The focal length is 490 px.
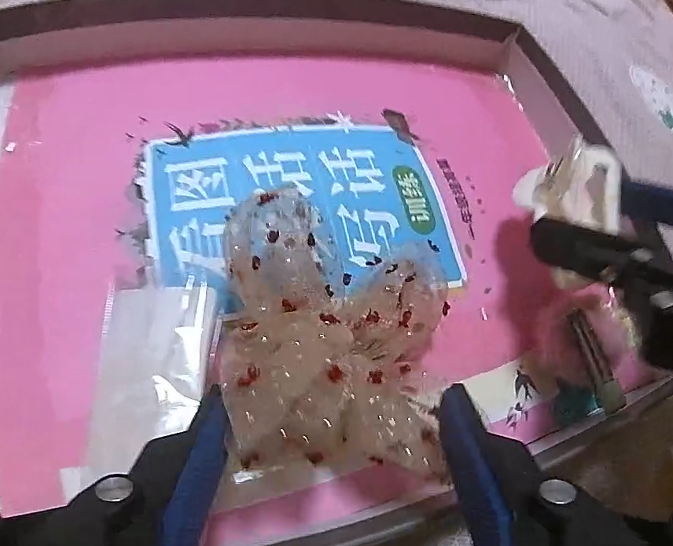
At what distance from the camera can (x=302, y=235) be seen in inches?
5.86

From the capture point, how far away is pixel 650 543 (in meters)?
0.06

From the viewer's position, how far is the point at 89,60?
0.20 meters

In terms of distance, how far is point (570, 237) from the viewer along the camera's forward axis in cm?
15.6

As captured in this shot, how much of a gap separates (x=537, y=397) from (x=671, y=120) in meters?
0.30

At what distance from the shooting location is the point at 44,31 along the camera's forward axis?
0.578 ft

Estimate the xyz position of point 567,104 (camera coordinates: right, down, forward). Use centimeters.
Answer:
(13.1, -9.7, 24.2)

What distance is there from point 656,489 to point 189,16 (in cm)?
31.6

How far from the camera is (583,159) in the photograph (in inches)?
7.09

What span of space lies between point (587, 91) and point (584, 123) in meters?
0.09

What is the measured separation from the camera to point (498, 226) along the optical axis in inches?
8.52

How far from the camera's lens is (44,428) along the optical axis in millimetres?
128

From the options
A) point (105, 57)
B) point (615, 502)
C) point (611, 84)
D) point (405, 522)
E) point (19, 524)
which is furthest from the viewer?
point (611, 84)

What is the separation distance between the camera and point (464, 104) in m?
0.26

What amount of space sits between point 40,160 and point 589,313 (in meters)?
0.23

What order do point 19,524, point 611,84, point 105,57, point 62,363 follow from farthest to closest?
1. point 611,84
2. point 105,57
3. point 62,363
4. point 19,524

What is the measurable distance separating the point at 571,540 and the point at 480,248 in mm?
157

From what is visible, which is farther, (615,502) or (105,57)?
(105,57)

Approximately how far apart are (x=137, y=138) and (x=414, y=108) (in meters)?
0.14

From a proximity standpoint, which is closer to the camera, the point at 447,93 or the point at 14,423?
the point at 14,423

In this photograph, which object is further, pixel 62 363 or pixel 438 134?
pixel 438 134

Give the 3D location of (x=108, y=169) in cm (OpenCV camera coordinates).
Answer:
(-9.2, -4.2, 17.7)

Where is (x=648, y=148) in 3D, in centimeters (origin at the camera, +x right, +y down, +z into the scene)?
(22.0, -8.9, 28.4)
